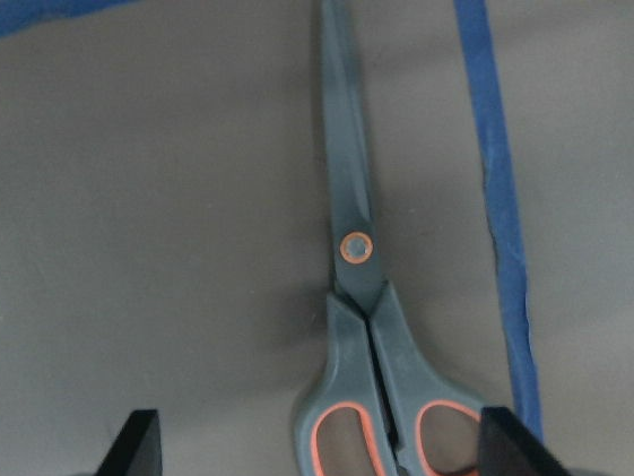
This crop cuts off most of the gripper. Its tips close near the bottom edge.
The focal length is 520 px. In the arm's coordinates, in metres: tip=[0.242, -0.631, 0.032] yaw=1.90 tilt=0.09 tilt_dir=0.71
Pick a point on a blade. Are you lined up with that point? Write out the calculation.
Blade: pixel (361, 279)
Going straight down, the gripper lands at: (306, 416)
Gap right in the image ≈ 0.019 m
Gap up in the image ≈ 0.050 m
Image right, in the arm's axes = (cos(yaw), sin(yaw)) = (cos(1.90), sin(1.90)) = (-0.323, 0.946)
Image up, in the arm's axes = (-sin(yaw), cos(yaw)) = (-0.946, -0.323)
Move = gap right × image right + gap up × image up = 0.019 × (-0.323, 0.946) + 0.050 × (-0.946, -0.323) = (-0.053, 0.002) m
Target = tip + move = (0.242, -0.631) + (-0.053, 0.002) = (0.189, -0.629) m
Length of the move = √((-0.053)² + 0.002²) = 0.053 m
Lined up (within 0.02 m)? 0.053 ≥ 0.02, so no
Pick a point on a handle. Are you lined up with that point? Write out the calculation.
Handle: pixel (346, 387)
Going straight down, the gripper lands at: (306, 416)
Gap right in the image ≈ 0.015 m
Gap up in the image ≈ 0.012 m
Image right, in the arm's axes = (cos(yaw), sin(yaw)) = (cos(1.90), sin(1.90)) = (-0.323, 0.946)
Image up, in the arm's axes = (-sin(yaw), cos(yaw)) = (-0.946, -0.323)
Move = gap right × image right + gap up × image up = 0.015 × (-0.323, 0.946) + 0.012 × (-0.946, -0.323) = (-0.016, 0.010) m
Target = tip + move = (0.242, -0.631) + (-0.016, 0.010) = (0.226, -0.621) m
Length of the move = √((-0.016)² + 0.010²) = 0.019 m
Lined up (within 0.02 m)? 0.019 < 0.02, so yes
